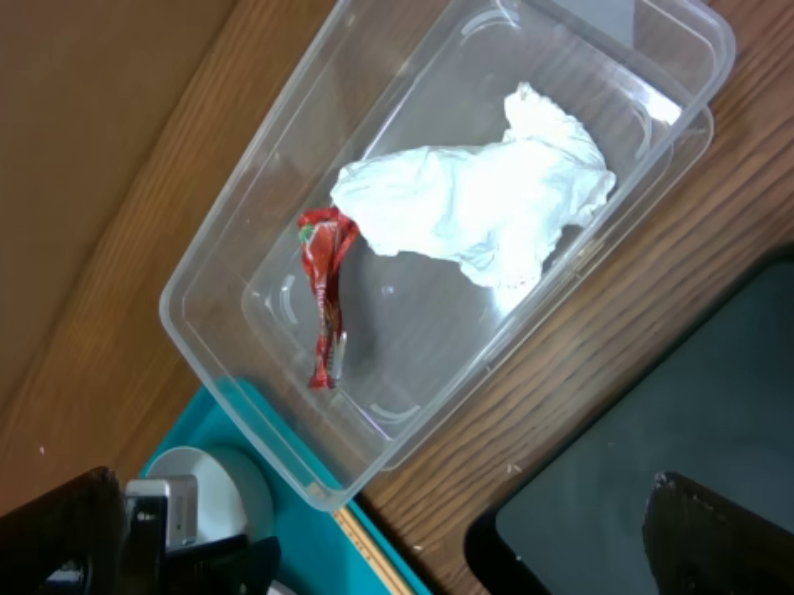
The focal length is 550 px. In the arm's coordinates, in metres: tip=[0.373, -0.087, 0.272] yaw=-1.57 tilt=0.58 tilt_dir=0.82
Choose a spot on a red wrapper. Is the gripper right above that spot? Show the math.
Red wrapper: pixel (329, 233)
Going straight down, the gripper lands at: (572, 337)
Offset right in the image ≈ -0.167 m
Offset up in the image ≈ 0.068 m
Image right, in the arm's axes = (cos(yaw), sin(yaw)) = (cos(-1.57), sin(-1.57)) = (0.001, -1.000)
Image up, in the arm's axes = (-sin(yaw), cos(yaw)) = (1.000, 0.001)
Move = offset right × image right + offset up × image up = -0.167 × (0.001, -1.000) + 0.068 × (1.000, 0.001) = (0.068, 0.167) m
Target = tip + move = (0.373, -0.087) + (0.068, 0.167) = (0.441, 0.080) m
Length of the move = √(0.068² + 0.167²) = 0.180 m
Lined up (within 0.02 m)? 0.180 ≥ 0.02, so no
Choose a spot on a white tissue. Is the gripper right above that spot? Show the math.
White tissue: pixel (471, 206)
Going straight down, the gripper lands at: (572, 337)
Offset right in the image ≈ -0.057 m
Offset up in the image ≈ 0.081 m
Image right, in the arm's axes = (cos(yaw), sin(yaw)) = (cos(-1.57), sin(-1.57)) = (0.001, -1.000)
Image up, in the arm's axes = (-sin(yaw), cos(yaw)) = (1.000, 0.001)
Move = offset right × image right + offset up × image up = -0.057 × (0.001, -1.000) + 0.081 × (1.000, 0.001) = (0.081, 0.057) m
Target = tip + move = (0.373, -0.087) + (0.081, 0.057) = (0.454, -0.030) m
Length of the move = √(0.081² + 0.057²) = 0.099 m
Lined up (within 0.02 m)? 0.099 ≥ 0.02, so no
